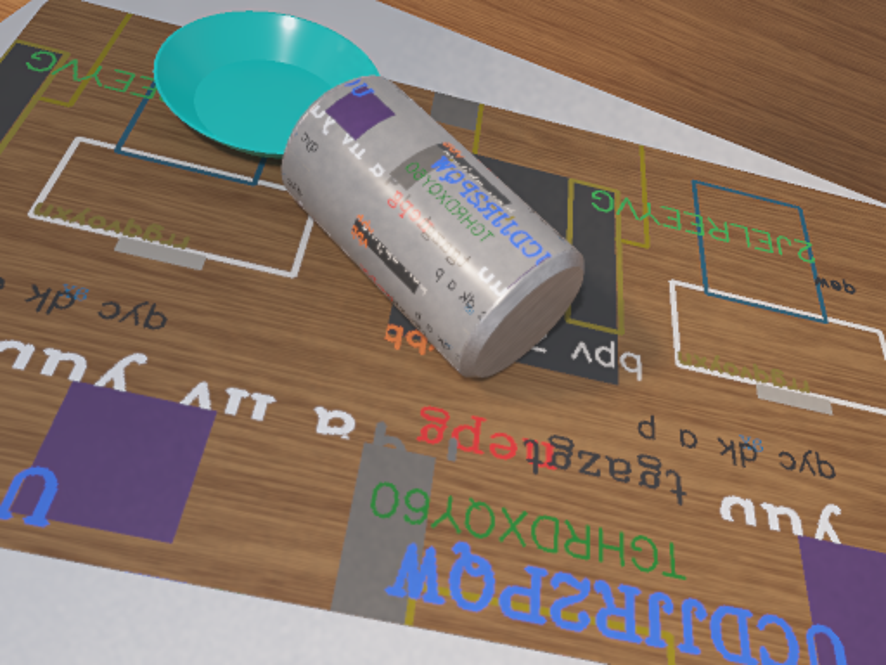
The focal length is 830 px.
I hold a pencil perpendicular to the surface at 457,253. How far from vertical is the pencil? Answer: ~40 degrees.
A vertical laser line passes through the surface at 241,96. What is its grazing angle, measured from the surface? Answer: ~90 degrees.
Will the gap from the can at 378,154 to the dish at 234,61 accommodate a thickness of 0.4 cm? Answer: Yes.
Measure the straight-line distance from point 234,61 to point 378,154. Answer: ~15.2 cm.
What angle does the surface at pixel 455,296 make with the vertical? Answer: ~29 degrees.
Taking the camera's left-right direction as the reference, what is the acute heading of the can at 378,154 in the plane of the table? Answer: ~48 degrees.
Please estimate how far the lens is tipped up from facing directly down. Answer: ~39 degrees.
